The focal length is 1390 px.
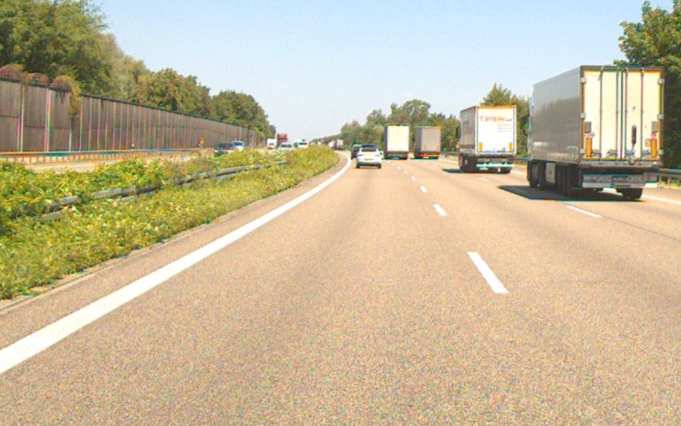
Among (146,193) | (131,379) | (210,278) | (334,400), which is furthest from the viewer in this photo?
(146,193)

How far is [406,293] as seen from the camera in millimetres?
14769

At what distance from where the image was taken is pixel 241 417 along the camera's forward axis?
8.00 meters

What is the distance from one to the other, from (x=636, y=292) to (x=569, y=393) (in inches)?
254

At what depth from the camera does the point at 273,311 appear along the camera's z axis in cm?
1299

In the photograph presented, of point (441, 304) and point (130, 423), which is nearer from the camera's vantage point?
point (130, 423)

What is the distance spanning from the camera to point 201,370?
31.9 ft

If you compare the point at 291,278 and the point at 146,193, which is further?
the point at 146,193

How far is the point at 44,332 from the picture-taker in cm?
1166

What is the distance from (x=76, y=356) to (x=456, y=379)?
2859mm

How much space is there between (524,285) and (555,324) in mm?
3644

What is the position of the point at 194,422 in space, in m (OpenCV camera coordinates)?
(-0.80, 1.11, 7.92)

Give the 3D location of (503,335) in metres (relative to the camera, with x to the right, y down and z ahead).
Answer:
(1.34, 0.96, 11.39)

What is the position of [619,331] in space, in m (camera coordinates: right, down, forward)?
(2.35, 0.96, 11.60)

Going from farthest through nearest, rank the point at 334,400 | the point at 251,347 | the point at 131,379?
the point at 251,347 → the point at 131,379 → the point at 334,400

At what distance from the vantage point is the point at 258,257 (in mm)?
19497

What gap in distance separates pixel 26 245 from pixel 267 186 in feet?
85.9

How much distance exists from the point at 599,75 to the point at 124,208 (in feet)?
69.4

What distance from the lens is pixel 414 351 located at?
10450 mm

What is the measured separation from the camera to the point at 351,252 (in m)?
20.3

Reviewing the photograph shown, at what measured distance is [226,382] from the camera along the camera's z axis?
30.1 ft

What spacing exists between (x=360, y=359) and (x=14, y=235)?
9414mm

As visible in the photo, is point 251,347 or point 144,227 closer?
point 251,347
